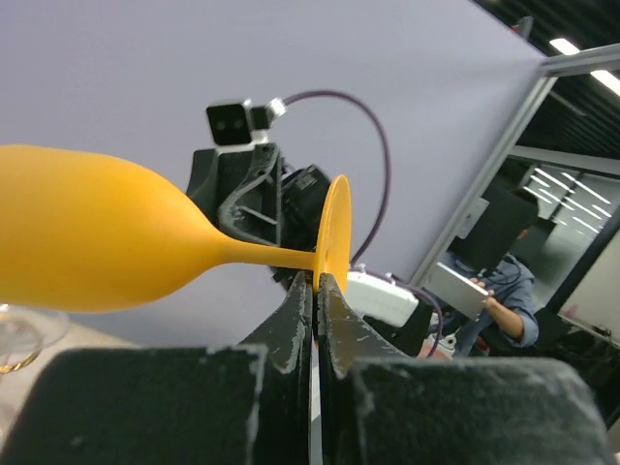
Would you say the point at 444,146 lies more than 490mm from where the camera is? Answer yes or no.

Yes

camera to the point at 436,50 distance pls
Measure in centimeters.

74.9cm

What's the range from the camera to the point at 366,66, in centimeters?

74.1cm

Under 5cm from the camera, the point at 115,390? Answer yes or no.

Yes

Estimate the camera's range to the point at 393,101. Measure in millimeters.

768mm

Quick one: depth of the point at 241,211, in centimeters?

28.4cm

